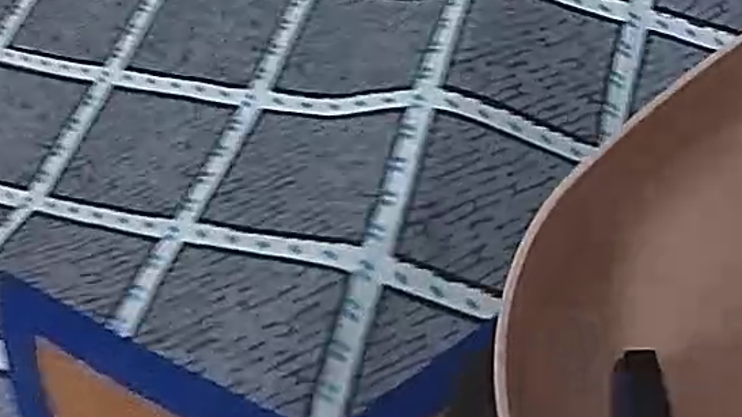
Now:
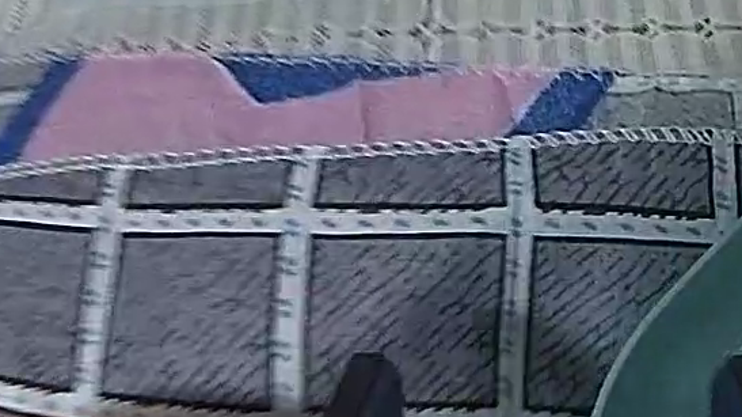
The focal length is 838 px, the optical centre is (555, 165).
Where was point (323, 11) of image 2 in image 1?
out of view
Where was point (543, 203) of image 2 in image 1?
out of view
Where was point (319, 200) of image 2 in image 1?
out of view
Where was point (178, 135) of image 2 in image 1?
out of view
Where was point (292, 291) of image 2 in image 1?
out of view
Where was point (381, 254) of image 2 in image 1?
out of view
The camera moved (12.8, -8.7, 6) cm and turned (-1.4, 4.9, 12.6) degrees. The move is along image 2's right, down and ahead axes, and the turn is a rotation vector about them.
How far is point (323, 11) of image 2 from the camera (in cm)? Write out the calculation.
Match in image 1: out of view, so can't triangulate
Depth ≈ 20.1 cm
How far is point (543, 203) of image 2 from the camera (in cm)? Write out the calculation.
Match in image 1: out of view, so can't triangulate
Depth ≈ 15.9 cm
